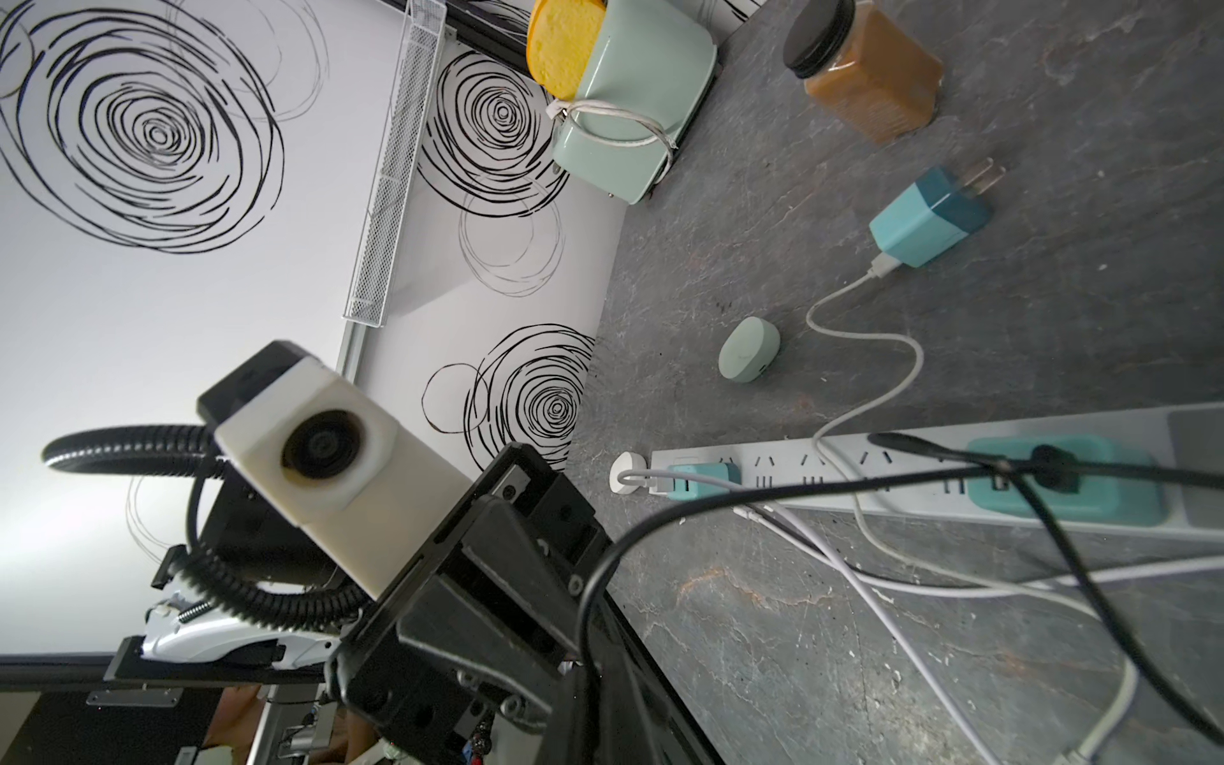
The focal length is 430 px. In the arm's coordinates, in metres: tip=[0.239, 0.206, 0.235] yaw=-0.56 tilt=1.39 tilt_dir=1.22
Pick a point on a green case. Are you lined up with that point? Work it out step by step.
Green case: at (750, 349)
Spot straight below the gripper: (991, 762)
Offset right in the picture ≈ -0.026 m
Offset up in the picture ≈ 0.277 m
Picture right, in the arm's axes = (cos(yaw), sin(yaw)) = (cos(-0.56), sin(-0.56)) = (0.847, -0.531)
Picture up, in the arm's axes = (-sin(yaw), cos(yaw)) = (0.531, 0.847)
Move = offset right × picture right + offset up × picture up = -0.026 × (0.847, -0.531) + 0.277 × (0.531, 0.847) = (0.125, 0.248) m
Goal = tip + move = (0.239, 0.206) + (0.125, 0.248) = (0.364, 0.454) m
Distance to move = √(0.125² + 0.248²) = 0.278 m
Lined up (within 0.02 m)? 0.278 ≥ 0.02, so no
